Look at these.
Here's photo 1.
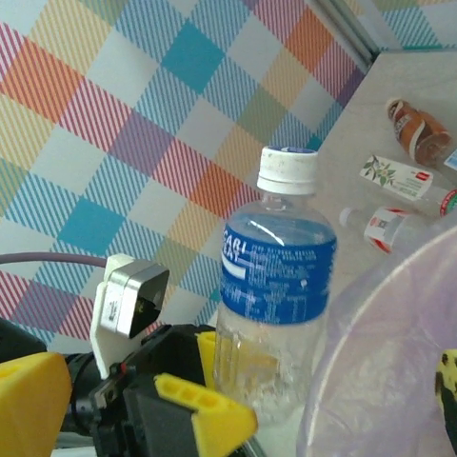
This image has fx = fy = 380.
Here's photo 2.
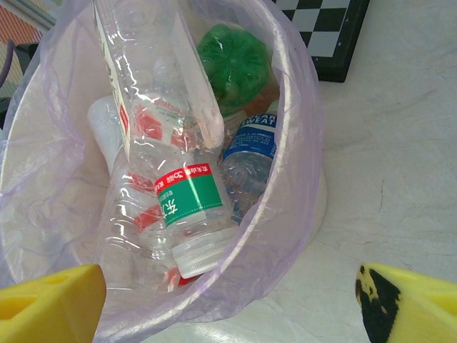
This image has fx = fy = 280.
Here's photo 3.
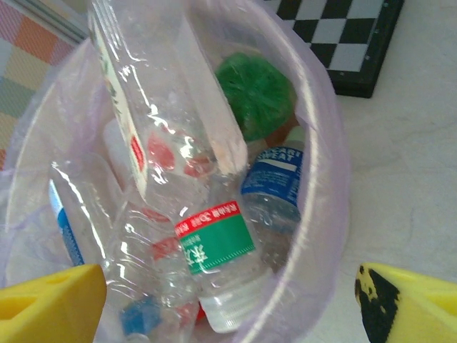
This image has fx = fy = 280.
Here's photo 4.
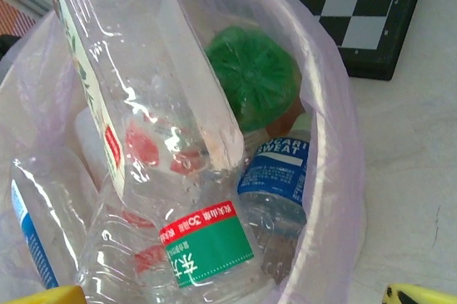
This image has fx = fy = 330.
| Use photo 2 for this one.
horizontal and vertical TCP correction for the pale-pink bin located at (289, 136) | 1.1 inches right; 1.2 inches up |
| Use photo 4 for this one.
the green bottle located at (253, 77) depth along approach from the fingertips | 4.8 inches |
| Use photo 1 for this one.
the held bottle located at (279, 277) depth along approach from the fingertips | 3.5 inches |
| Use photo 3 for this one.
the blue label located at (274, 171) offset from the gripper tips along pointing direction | 4.7 inches |
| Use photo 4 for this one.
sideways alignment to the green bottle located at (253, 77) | 0.5 inches right |
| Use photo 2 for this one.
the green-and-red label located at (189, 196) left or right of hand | Left |
